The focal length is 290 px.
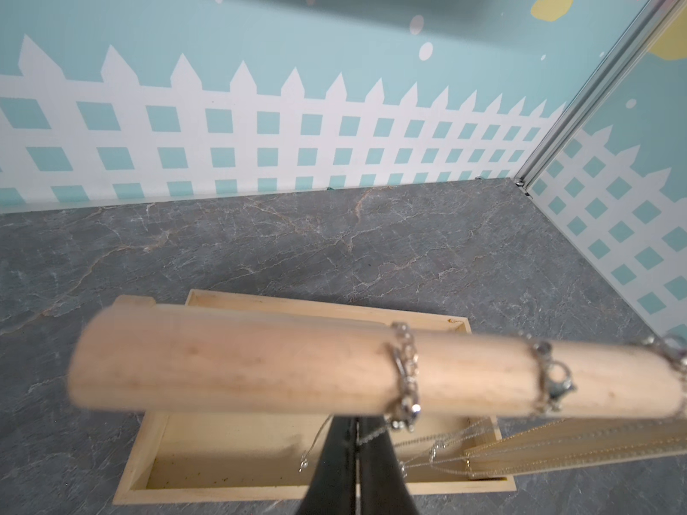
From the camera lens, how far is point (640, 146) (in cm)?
49.3

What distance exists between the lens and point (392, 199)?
497mm

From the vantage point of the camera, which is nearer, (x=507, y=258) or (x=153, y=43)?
(x=153, y=43)

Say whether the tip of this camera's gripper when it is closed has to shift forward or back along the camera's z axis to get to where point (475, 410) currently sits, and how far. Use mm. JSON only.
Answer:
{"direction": "back", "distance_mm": 32}

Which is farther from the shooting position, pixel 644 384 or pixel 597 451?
pixel 597 451

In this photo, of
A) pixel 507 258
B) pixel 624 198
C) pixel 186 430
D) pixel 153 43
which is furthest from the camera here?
pixel 624 198

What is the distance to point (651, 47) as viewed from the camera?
0.462m

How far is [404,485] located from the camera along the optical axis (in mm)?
62

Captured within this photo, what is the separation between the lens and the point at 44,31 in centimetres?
25.8

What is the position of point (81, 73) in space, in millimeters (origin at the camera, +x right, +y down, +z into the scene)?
(-258, -170, 287)

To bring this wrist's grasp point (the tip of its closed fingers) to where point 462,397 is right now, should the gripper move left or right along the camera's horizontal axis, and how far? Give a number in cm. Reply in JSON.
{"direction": "right", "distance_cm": 2.3}

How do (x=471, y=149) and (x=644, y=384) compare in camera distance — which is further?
(x=471, y=149)

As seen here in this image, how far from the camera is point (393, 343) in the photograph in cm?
6.2

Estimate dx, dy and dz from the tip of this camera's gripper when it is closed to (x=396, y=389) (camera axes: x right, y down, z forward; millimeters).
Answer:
(8, -23, -37)

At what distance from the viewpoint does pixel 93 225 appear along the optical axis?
339mm

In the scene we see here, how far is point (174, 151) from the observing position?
1.224ft

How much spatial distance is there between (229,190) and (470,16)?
407 millimetres

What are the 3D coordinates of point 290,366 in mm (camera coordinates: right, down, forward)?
(-10, 19, 56)

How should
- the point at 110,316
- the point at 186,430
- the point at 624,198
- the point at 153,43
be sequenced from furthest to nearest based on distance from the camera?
the point at 624,198 → the point at 153,43 → the point at 186,430 → the point at 110,316

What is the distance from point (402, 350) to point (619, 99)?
733 millimetres

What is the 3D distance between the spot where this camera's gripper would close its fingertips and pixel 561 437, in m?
0.179

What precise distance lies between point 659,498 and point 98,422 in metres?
0.553

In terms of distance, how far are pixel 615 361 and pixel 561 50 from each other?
598 mm

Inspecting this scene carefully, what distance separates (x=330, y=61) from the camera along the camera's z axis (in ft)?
1.167

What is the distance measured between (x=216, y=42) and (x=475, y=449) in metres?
0.462

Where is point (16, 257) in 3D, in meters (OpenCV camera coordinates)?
(-0.329, 0.000, 0.300)

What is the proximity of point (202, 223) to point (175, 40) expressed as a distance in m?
0.186
